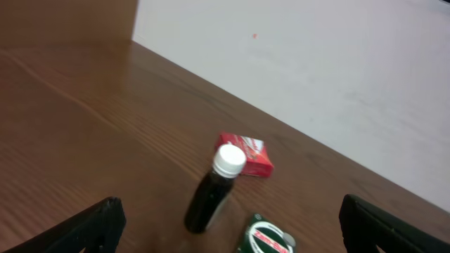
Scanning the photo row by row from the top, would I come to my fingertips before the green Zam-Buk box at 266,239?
Yes
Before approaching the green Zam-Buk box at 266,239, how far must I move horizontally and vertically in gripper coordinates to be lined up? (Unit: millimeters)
46 millimeters right, 160 millimeters down
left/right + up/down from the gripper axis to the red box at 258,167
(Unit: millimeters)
52 millimeters right, 153 millimeters down
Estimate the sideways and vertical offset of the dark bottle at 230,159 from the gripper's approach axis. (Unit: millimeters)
4 millimeters right, 53 millimeters down
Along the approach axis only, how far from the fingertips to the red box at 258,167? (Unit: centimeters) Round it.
Approximately 24 centimeters
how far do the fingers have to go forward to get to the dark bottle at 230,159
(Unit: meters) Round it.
Approximately 0.11 meters
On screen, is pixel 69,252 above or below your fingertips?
Below
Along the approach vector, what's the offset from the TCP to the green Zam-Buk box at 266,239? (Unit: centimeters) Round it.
Approximately 11 centimeters
